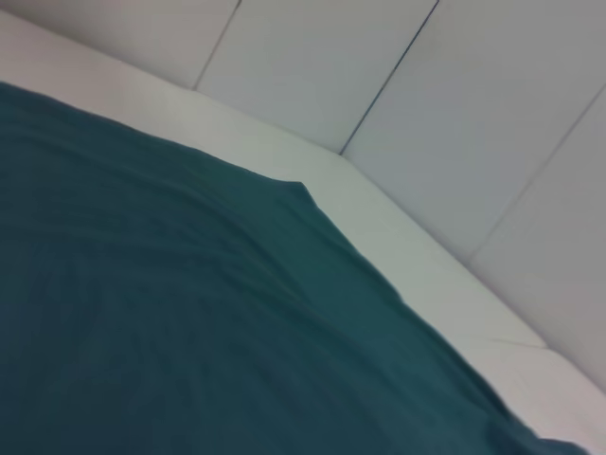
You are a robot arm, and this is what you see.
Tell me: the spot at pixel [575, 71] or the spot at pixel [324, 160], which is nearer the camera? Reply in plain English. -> The spot at pixel [575, 71] is closest.
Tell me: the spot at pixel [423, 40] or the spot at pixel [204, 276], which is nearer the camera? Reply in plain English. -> The spot at pixel [204, 276] is closest.
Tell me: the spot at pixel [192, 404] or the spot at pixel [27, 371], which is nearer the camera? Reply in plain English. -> The spot at pixel [27, 371] is closest.
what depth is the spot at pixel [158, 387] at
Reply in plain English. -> Approximately 31.3 cm.
